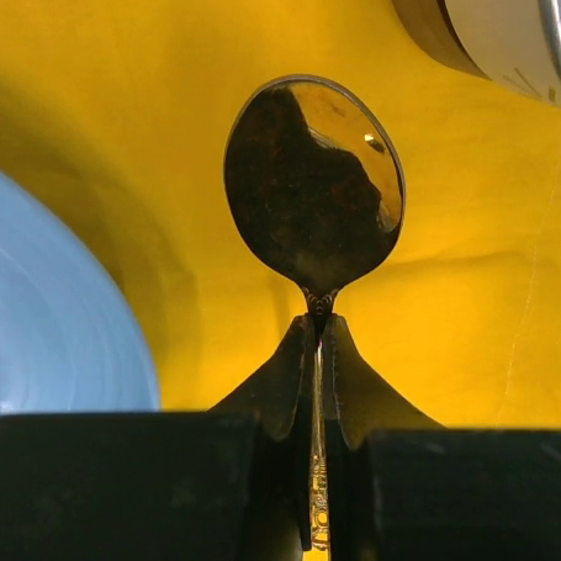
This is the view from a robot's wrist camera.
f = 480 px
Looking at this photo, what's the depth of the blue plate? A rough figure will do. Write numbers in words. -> One hundred fifty-two millimetres.
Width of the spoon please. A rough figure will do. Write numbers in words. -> Fifty-three millimetres.
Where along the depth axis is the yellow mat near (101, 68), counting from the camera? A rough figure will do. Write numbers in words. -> One hundred twenty-six millimetres.
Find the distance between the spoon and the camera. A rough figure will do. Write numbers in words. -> One hundred twenty-three millimetres.
